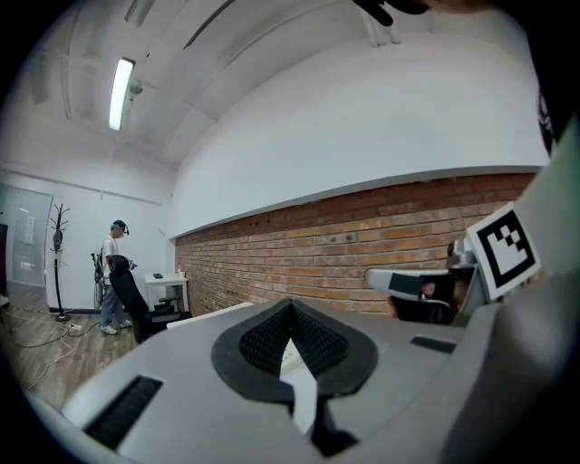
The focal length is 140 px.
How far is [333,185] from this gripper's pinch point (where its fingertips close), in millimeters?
606

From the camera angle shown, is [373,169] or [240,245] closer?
[373,169]

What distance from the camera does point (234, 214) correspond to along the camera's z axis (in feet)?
3.278

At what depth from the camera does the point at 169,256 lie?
224.9cm

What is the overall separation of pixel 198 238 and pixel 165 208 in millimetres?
1688

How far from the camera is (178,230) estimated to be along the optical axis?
180.6 cm

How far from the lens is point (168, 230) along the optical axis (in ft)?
7.577

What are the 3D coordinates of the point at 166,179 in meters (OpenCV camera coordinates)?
(-2.766, -1.159, 2.328)

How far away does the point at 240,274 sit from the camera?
3.593ft

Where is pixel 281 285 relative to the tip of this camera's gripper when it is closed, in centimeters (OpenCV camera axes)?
(-6.6, 30.0, 75.6)

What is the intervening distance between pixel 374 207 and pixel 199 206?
168.2 cm

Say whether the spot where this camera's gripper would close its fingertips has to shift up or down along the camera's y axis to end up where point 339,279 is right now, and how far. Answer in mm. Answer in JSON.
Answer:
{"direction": "down", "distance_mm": 201}

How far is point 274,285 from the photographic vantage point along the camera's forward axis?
895 millimetres

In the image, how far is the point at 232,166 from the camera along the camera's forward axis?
3.689 feet

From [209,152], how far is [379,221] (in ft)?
6.705

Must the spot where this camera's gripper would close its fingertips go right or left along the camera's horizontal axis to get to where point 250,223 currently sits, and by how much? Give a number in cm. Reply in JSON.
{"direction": "left", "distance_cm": 33.3}

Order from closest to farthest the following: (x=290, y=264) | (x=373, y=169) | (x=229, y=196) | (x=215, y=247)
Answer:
(x=373, y=169), (x=290, y=264), (x=229, y=196), (x=215, y=247)

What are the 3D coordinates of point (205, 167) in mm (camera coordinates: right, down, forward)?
(-1101, -839, 1514)

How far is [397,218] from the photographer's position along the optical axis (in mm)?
565

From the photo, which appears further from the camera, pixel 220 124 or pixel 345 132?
pixel 220 124

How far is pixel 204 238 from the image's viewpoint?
5.064 ft

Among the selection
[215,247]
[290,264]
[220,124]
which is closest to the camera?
[290,264]

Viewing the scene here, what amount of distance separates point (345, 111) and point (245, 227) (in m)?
1.105

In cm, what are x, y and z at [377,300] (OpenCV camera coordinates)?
(42.7, 33.8, 56.2)

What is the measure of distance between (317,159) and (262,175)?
0.397 metres

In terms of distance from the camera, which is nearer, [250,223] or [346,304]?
[346,304]

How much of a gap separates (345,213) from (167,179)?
3635mm
